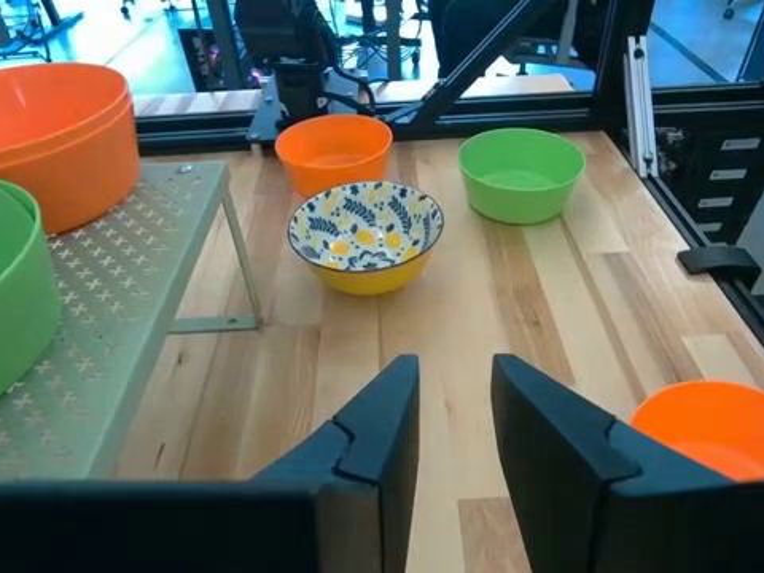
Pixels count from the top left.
<question>What lateral and vertical jog brings the TCP onto the line toward the orange bowl at [723, 422]?</question>
<answer>Correction is 0.17 metres right and 0.11 metres down.</answer>
<question>find the forward offset of the orange bowl at [723, 422] from the fingertips along the approach axis</question>
<answer>Approximately 0.15 metres.</answer>
